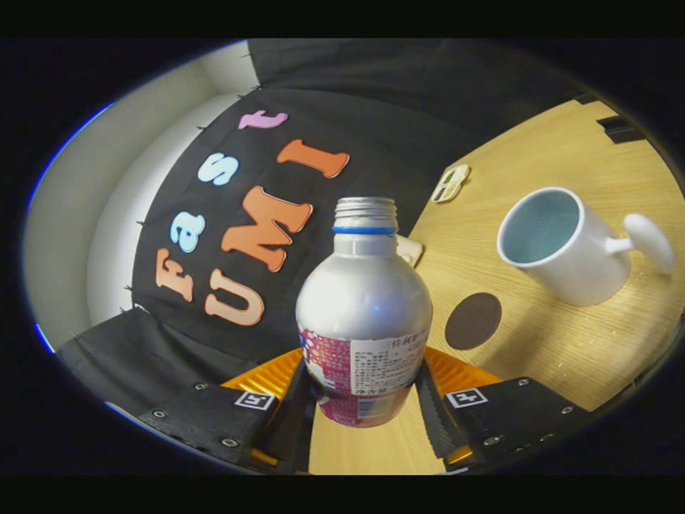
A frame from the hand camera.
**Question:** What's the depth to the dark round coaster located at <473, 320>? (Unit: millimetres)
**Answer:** 222

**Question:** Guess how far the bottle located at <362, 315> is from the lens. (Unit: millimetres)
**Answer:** 83

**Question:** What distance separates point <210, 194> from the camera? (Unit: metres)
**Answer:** 0.810

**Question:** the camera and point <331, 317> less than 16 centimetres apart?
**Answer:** yep

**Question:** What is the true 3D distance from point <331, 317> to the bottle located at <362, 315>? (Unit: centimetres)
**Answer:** 1.2

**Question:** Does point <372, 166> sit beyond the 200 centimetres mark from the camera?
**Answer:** nope

